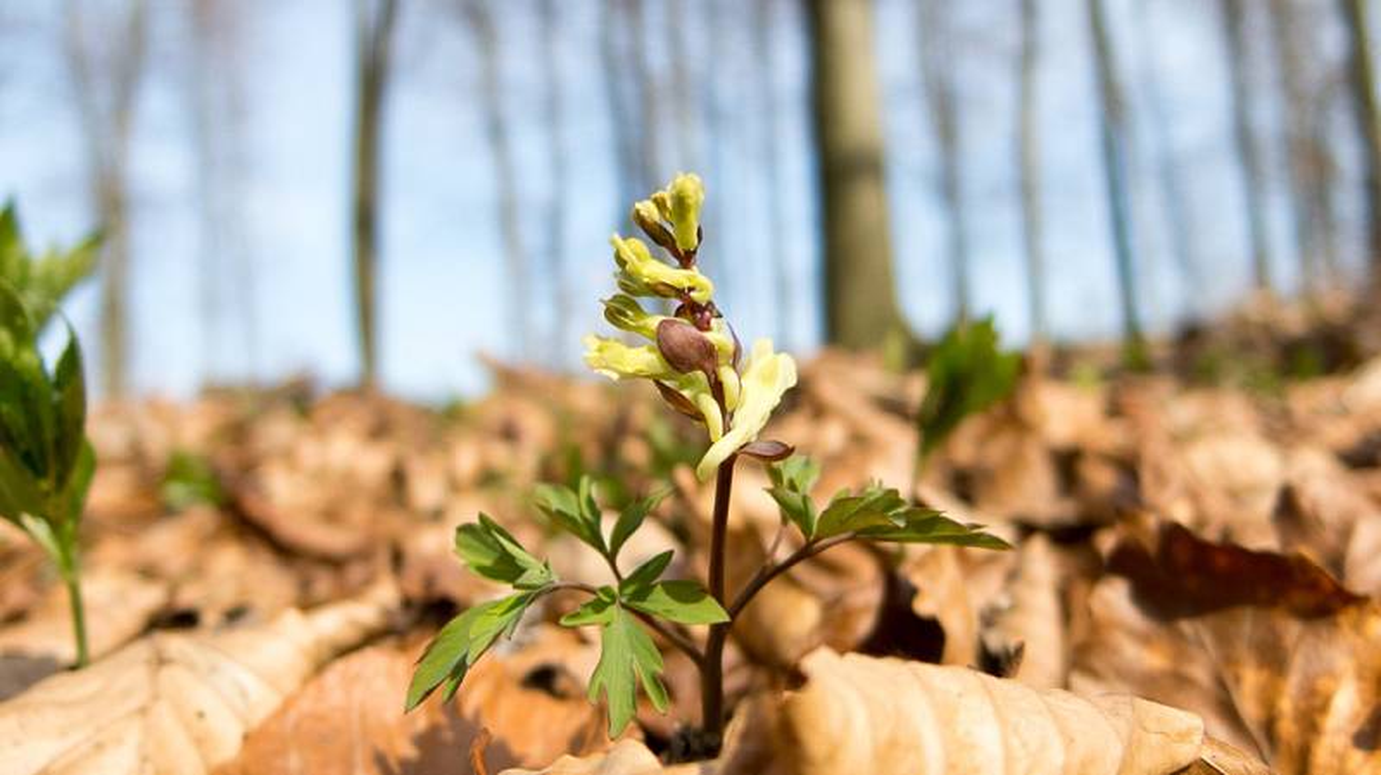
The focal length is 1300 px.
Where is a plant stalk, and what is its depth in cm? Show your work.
Location: (718, 594)
Opposite edges: (712, 736), (732, 456)
Size in the image = sqrt((732 - 712)^2 + (736 - 456)^2) = 281 px
Real size: about 6.6 cm
Distance from the camera = focal length * real size / size in the image = 1300 * 6.6 / 281 = 30.5 cm
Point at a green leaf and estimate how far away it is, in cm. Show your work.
Location: (68, 408)
Opposite edges: (64, 485), (69, 323)
Size in the image = sqrt((69 - 64)^2 + (485 - 323)^2) = 162 px
Real size: about 4.4 cm
Distance from the camera = focal length * real size / size in the image = 1300 * 4.4 / 162 = 35.3 cm
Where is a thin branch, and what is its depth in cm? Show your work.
Location: (646, 620)
Opposite edges: (553, 582), (703, 655)
Size in the image = sqrt((703 - 553)^2 + (655 - 582)^2) = 167 px
Real size: about 3.9 cm
Distance from the camera = focal length * real size / size in the image = 1300 * 3.9 / 167 = 30.4 cm
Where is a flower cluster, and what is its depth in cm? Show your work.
Location: (689, 330)
Opposite edges: (634, 206), (737, 451)
Size in the image = sqrt((737 - 634)^2 + (451 - 206)^2) = 266 px
Real size: about 5.6 cm
Distance from the camera = focal length * real size / size in the image = 1300 * 5.6 / 266 = 27.4 cm
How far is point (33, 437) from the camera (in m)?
0.35
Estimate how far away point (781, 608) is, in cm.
40.8
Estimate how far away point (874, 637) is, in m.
0.37
